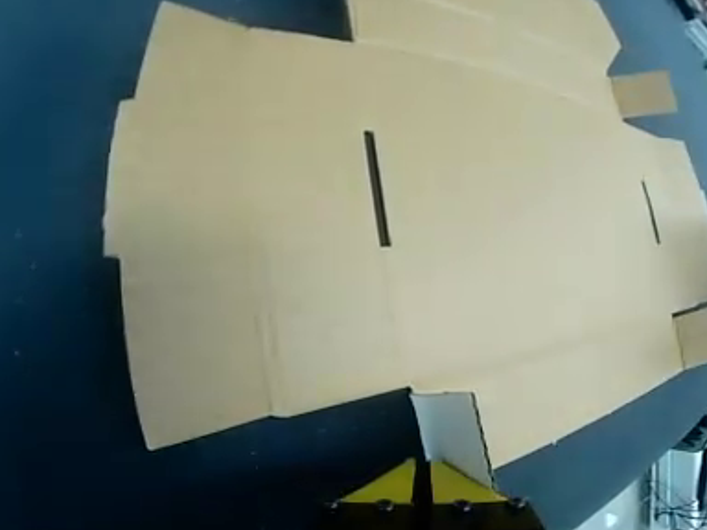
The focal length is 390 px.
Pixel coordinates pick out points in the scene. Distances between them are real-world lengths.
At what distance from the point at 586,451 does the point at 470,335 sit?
0.092m

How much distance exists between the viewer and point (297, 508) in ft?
0.336

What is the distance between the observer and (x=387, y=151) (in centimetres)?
13.9

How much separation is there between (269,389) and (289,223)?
51mm

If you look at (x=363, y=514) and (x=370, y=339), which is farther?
(x=370, y=339)

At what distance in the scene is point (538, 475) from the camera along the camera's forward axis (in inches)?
5.22

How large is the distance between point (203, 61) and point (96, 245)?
73 mm

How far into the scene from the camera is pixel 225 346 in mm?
108

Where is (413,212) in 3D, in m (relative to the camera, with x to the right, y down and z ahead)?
(0.021, -0.019, 0.137)

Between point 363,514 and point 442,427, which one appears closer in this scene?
point 363,514

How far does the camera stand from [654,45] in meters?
0.301

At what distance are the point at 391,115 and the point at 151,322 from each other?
4.37 inches

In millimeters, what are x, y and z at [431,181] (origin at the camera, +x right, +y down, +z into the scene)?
(29, -32, 143)

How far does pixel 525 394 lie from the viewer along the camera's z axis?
0.136 metres

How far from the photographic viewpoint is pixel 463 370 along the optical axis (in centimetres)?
13.0

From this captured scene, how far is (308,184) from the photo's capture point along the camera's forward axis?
126mm

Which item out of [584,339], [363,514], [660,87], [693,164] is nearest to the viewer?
[363,514]

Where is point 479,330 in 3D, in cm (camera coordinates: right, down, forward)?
(4.6, 2.4, 13.6)

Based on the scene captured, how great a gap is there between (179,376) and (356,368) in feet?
0.180

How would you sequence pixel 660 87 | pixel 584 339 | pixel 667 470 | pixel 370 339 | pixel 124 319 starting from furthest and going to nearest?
pixel 667 470 > pixel 660 87 > pixel 584 339 > pixel 370 339 > pixel 124 319

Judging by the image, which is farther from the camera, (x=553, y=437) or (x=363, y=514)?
(x=553, y=437)

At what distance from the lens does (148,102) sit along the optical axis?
4.49 inches

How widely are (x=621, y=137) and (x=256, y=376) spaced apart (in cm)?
25.6
